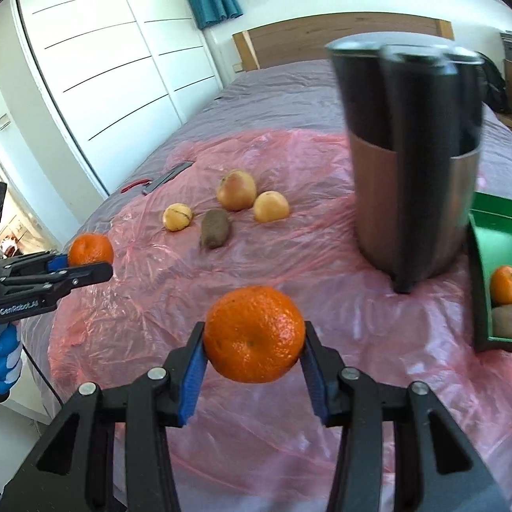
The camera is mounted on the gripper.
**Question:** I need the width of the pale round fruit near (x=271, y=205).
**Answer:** ~4.9cm

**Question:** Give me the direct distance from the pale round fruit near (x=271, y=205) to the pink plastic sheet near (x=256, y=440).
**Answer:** ~28.2cm

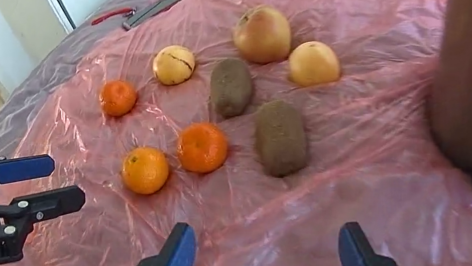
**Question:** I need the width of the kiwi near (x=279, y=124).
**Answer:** ~4.3cm

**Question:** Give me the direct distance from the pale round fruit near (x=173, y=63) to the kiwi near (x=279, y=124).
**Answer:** ~17.4cm

